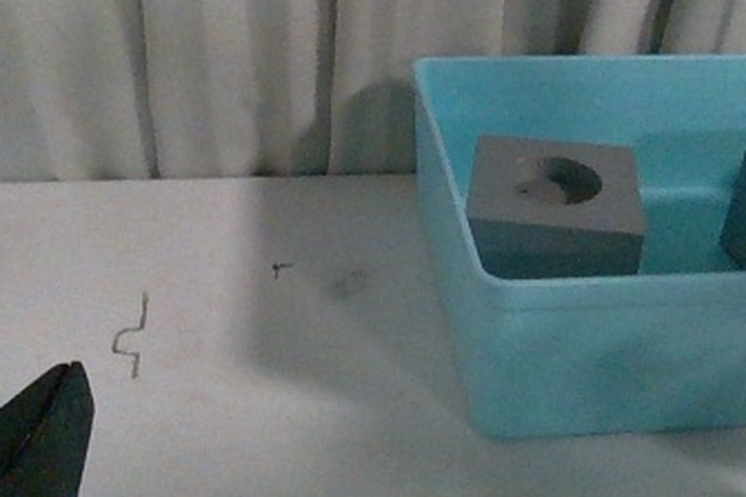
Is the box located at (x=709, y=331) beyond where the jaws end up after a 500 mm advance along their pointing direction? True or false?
False.
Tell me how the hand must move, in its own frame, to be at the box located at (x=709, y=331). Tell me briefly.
Move 14.7 cm right, 17.8 cm down and 22.4 cm forward.
